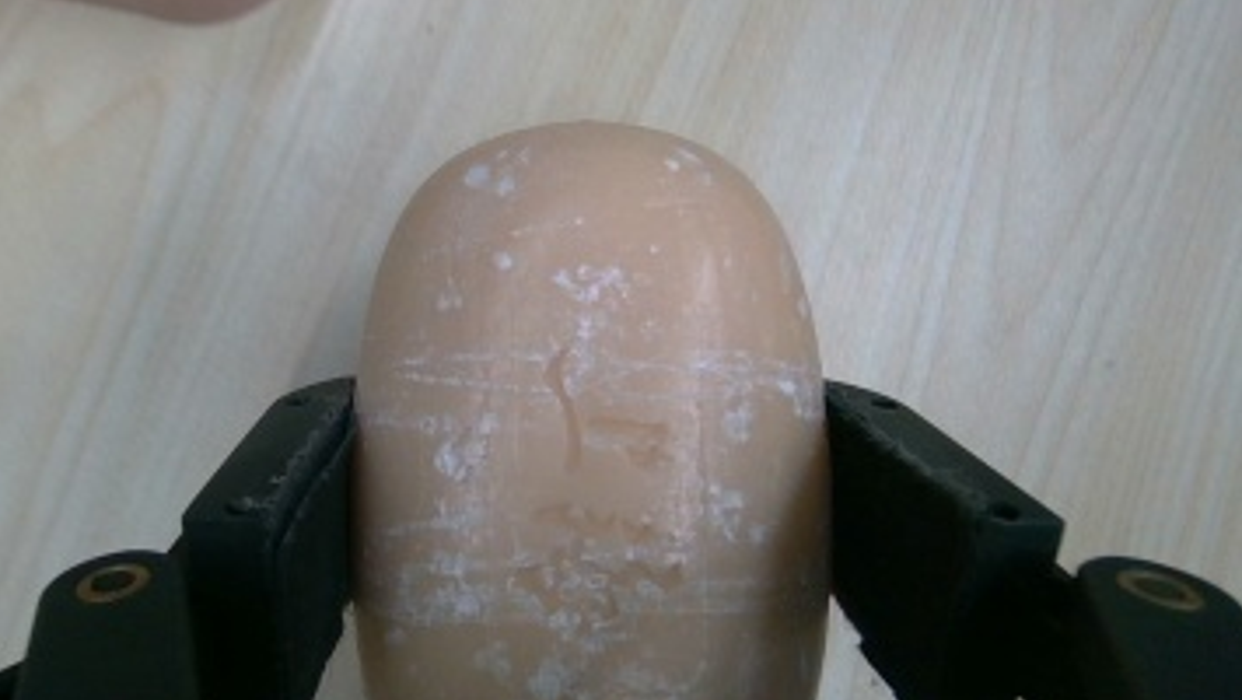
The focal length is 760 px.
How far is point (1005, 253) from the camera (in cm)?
14.5
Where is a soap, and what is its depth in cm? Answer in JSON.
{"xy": [593, 446], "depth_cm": 7.5}
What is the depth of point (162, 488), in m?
0.135
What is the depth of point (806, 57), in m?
0.148
